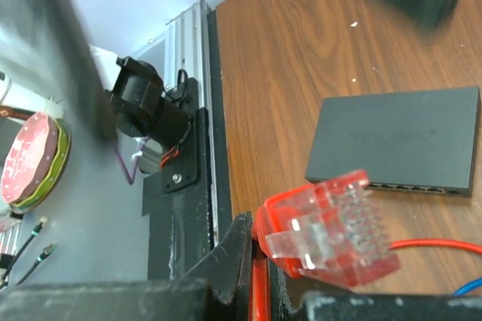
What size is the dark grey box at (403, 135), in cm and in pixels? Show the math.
True span ≈ 15.7 cm
Opposite edges: (317, 128), (474, 142)
Span in the image = sqrt((474 - 317)^2 + (142 - 128)^2) = 158 px
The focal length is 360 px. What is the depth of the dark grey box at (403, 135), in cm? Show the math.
Distance = focal length * true span / span in the image = 360 * 15.7 / 158 = 35.8 cm
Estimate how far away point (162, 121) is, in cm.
51.1
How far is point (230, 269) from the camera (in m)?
0.086
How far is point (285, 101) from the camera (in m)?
0.484
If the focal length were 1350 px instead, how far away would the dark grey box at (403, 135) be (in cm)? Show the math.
Distance = focal length * true span / span in the image = 1350 * 15.7 / 158 = 134.1 cm
